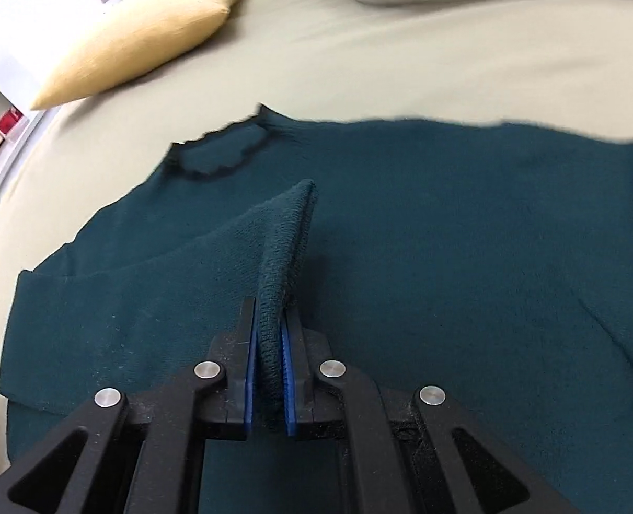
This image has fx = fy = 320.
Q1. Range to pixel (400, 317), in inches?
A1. It's roughly 6.4 inches from the lens.

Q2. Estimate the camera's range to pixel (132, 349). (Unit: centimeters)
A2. 19.7 centimeters.

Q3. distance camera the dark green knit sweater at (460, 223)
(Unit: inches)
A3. Looks like 6.9 inches.

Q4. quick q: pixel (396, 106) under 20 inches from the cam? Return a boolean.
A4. True

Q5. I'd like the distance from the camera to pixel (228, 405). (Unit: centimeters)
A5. The depth is 7.1 centimeters.

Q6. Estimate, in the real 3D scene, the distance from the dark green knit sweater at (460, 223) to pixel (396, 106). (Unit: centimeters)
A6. Straight line: 11.5 centimeters.

